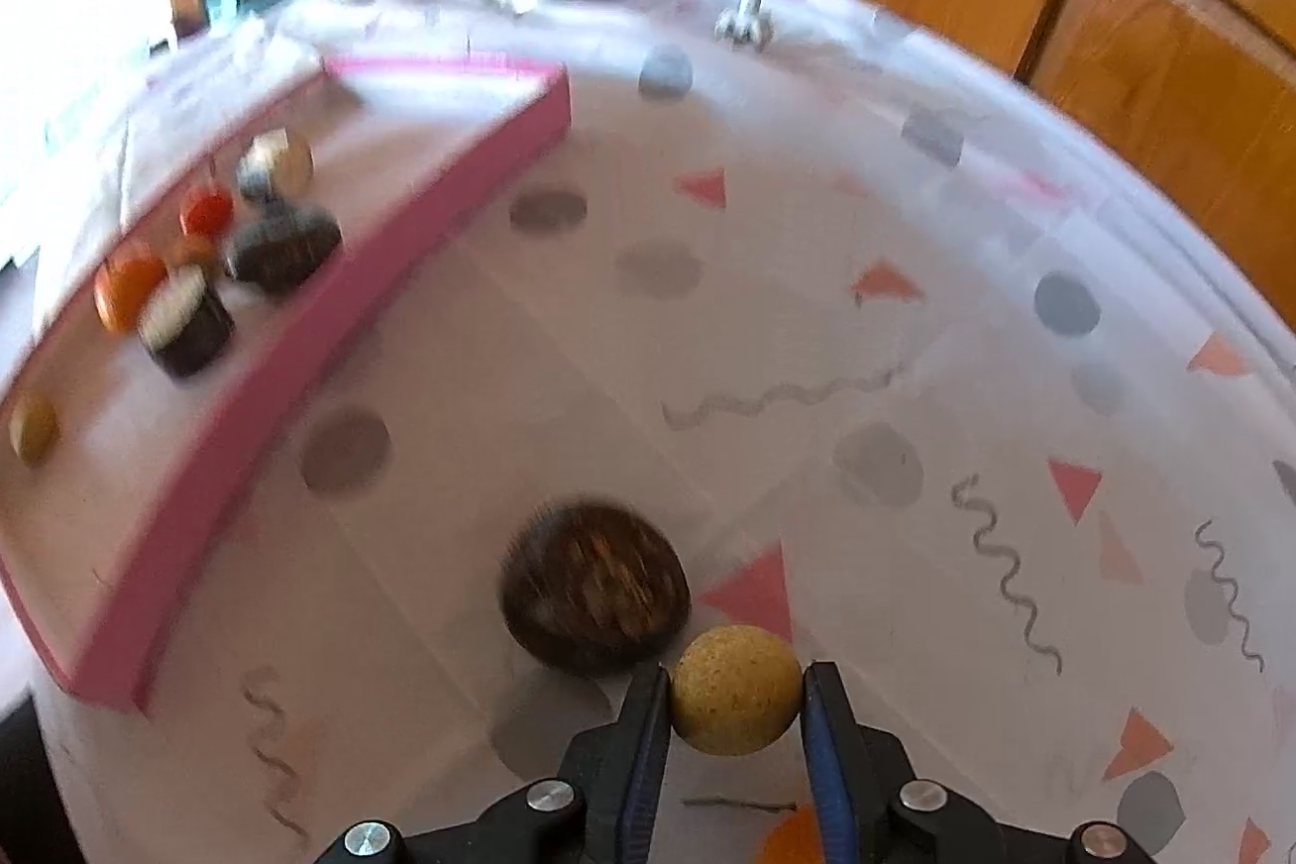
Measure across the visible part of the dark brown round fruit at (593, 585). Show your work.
True size: about 4.4 cm
Opposite edges: (508, 628), (671, 547)
Size in the image = sqrt((671 - 508)^2 + (628 - 547)^2) = 182 px
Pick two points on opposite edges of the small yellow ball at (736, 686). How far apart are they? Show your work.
True size: about 2.6 cm
Opposite edges: (736, 624), (736, 756)
Size in the image = 756 - 624 = 132 px
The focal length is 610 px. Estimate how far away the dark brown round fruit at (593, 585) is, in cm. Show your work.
Distance from the camera = focal length * true size / size in the image = 610 * 4.4 / 182 = 14.7 cm
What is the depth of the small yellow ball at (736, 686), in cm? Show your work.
Distance from the camera = focal length * true size / size in the image = 610 * 2.6 / 132 = 12.0 cm
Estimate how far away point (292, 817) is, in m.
0.12
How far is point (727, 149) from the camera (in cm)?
24.1
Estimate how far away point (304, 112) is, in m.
0.23
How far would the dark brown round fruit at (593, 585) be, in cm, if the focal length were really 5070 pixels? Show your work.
Distance from the camera = focal length * true size / size in the image = 5070 * 4.4 / 182 = 122.6 cm
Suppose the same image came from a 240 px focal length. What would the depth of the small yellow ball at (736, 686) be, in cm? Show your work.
Distance from the camera = focal length * true size / size in the image = 240 * 2.6 / 132 = 4.7 cm
